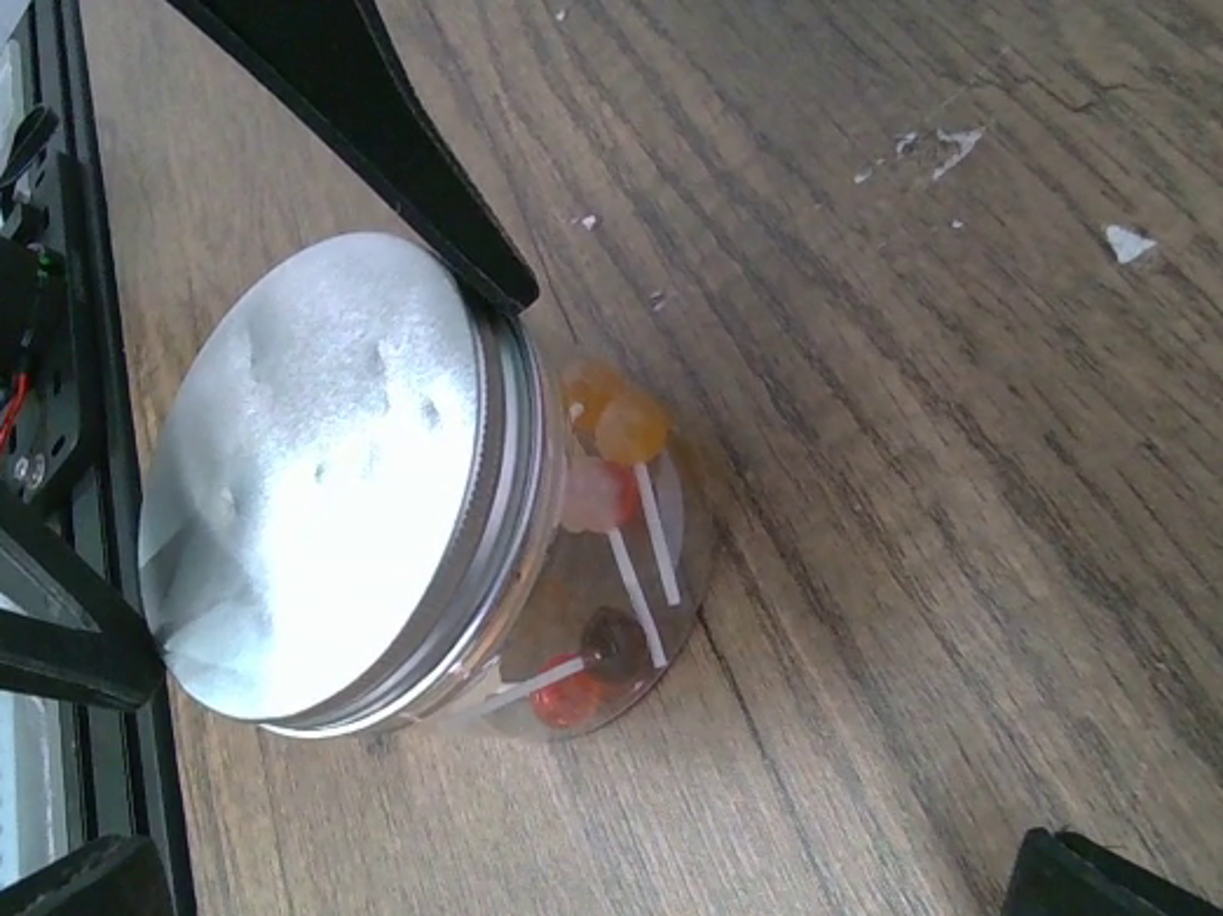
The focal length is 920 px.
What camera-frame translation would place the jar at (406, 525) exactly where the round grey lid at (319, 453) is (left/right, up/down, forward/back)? left by 1.6 cm, up by 1.2 cm and forward by 1.3 cm
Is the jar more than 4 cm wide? yes
